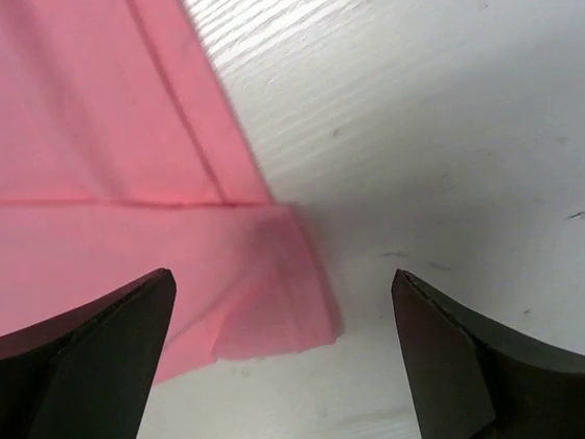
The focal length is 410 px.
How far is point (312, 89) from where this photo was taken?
0.591ft

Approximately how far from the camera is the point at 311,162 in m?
0.192

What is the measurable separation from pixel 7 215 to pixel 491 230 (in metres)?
0.254

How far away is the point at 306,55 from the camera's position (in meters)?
0.175

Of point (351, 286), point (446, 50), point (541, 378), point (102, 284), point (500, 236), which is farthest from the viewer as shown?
point (102, 284)

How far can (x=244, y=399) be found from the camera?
0.255m

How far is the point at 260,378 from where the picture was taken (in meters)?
0.246

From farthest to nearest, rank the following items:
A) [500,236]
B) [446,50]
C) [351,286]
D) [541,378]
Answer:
[351,286], [500,236], [446,50], [541,378]

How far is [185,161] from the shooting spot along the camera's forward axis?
20.0cm

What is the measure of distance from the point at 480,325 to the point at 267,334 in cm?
15.7

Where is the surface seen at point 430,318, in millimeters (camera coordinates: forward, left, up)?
(108, -37, -26)

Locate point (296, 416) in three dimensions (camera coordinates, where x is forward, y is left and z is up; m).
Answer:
(0.254, -0.002, -0.125)

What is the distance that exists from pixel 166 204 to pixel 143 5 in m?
0.089

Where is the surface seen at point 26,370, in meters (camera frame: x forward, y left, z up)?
(0.070, 0.046, -0.026)

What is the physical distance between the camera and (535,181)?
0.591 ft

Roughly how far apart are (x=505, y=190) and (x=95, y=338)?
17.3 cm

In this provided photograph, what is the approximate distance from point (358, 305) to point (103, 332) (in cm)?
14.6

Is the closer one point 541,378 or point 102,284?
point 541,378

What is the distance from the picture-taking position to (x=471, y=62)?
167 millimetres

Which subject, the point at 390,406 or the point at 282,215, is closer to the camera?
the point at 282,215

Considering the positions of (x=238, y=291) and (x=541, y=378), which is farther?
(x=238, y=291)

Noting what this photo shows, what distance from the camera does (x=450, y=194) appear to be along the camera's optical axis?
0.188 metres
